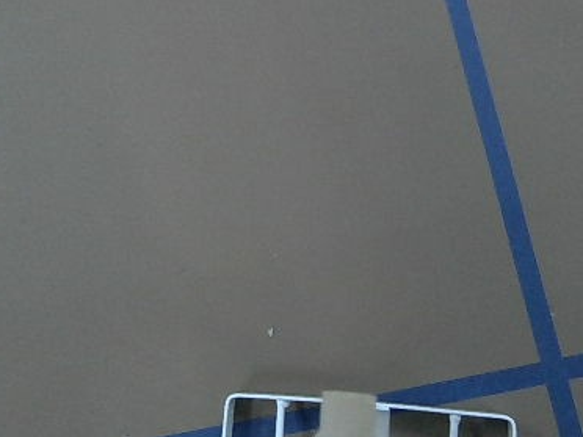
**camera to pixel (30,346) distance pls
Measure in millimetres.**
Its depth is about 374 millimetres.

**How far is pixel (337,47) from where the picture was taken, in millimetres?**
Approximately 378 millimetres.

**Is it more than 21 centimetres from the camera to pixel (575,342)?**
Yes.

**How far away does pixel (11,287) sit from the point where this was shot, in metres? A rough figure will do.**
I'd say 0.38 metres.

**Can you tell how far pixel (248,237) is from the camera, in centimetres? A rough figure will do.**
Maybe 37 centimetres.

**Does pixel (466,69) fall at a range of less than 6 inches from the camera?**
No.

